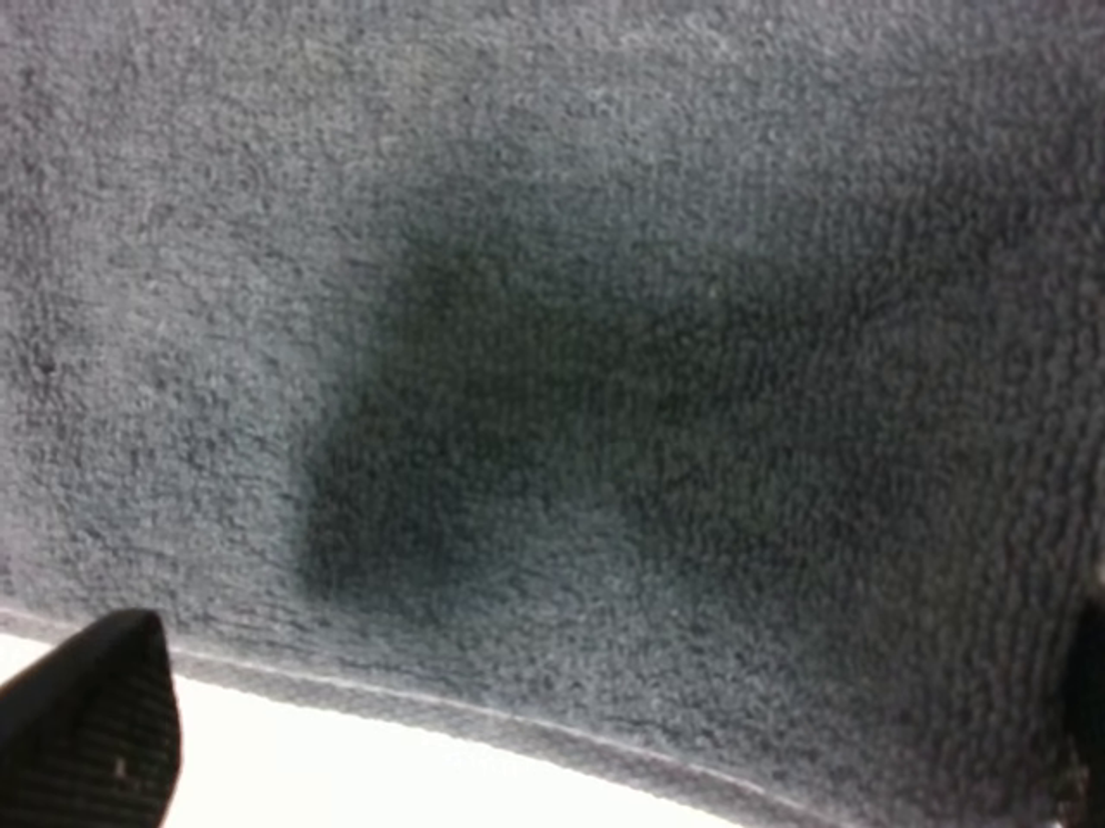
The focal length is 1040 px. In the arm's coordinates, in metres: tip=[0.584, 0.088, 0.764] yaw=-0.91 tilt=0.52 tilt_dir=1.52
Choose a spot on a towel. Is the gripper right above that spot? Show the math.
Towel: at (570, 345)
Going straight down, the gripper lands at: (594, 670)
Gap right in the picture: about -0.003 m
Gap up in the picture: about 0.038 m
Picture right, in the arm's axes = (cos(yaw), sin(yaw)) = (cos(-0.91), sin(-0.91)) = (0.614, -0.790)
Picture up, in the arm's axes = (-sin(yaw), cos(yaw)) = (0.790, 0.614)
Move = gap right * picture right + gap up * picture up = -0.003 * (0.614, -0.790) + 0.038 * (0.790, 0.614) = (0.028, 0.026) m
New position = tip + move = (0.584, 0.088) + (0.028, 0.026) = (0.612, 0.114) m
Distance to move = sqrt(0.028^2 + 0.026^2) = 0.038 m
Lined up (within 0.02 m)? 0.038 >= 0.02, so no
